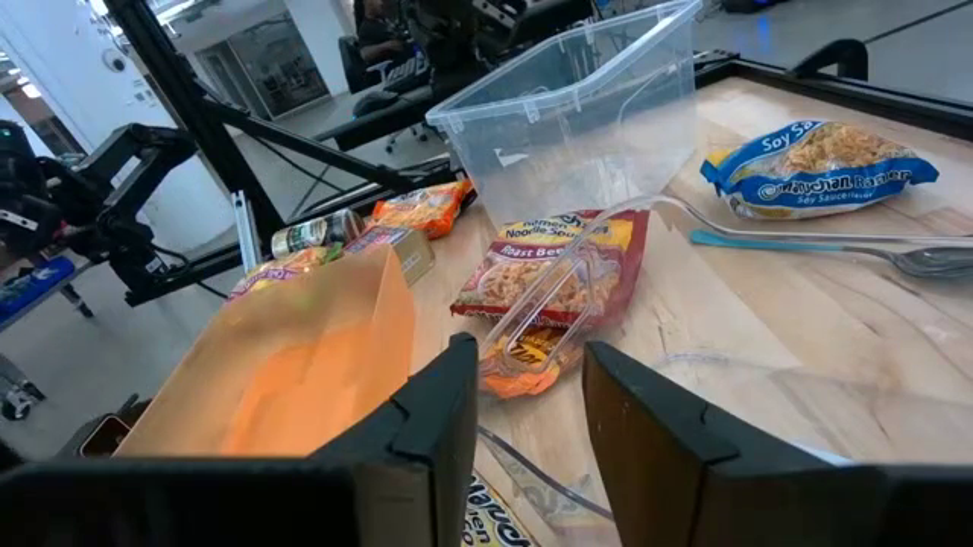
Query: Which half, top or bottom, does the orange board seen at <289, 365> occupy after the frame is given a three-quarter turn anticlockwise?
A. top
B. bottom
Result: A
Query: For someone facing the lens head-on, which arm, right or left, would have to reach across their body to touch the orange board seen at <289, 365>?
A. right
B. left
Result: B
